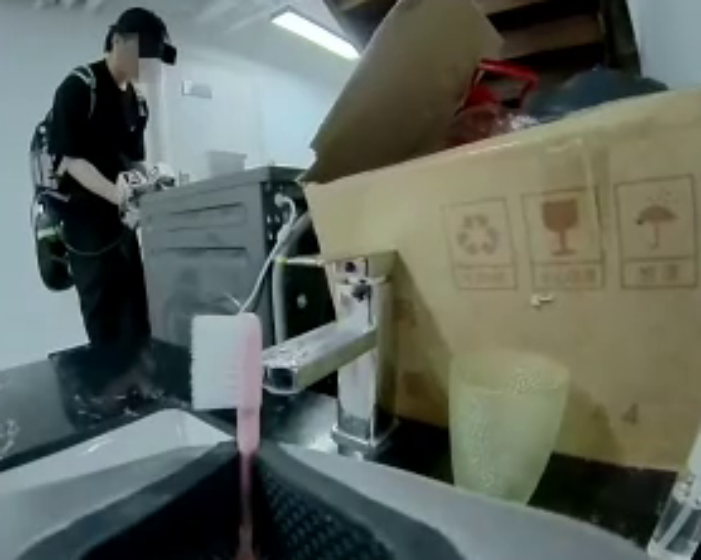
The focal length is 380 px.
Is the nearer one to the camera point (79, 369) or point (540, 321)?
point (540, 321)

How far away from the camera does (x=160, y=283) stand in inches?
37.39

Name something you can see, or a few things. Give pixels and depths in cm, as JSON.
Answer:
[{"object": "green cup", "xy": [510, 422], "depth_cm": 23.1}]

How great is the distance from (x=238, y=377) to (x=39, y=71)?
2465mm

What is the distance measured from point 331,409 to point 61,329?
6.924ft

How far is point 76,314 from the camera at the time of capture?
6.000 feet

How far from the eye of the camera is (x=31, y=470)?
0.255m

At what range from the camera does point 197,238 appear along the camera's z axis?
2.711ft

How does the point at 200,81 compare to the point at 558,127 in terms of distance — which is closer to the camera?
the point at 558,127

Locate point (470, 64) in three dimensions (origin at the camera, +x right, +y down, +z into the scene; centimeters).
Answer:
(18.1, -29.8, 50.5)

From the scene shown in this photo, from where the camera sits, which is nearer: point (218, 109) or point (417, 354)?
point (417, 354)

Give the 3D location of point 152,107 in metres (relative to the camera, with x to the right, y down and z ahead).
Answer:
(-1.240, -1.141, 2.099)

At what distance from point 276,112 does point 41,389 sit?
299.8 centimetres

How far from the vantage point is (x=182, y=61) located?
7.308ft

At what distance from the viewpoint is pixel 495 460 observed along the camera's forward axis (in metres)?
0.242

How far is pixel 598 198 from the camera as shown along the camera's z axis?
0.231 meters

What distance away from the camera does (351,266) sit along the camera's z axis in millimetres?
312

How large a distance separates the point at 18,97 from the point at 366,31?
6.299 feet
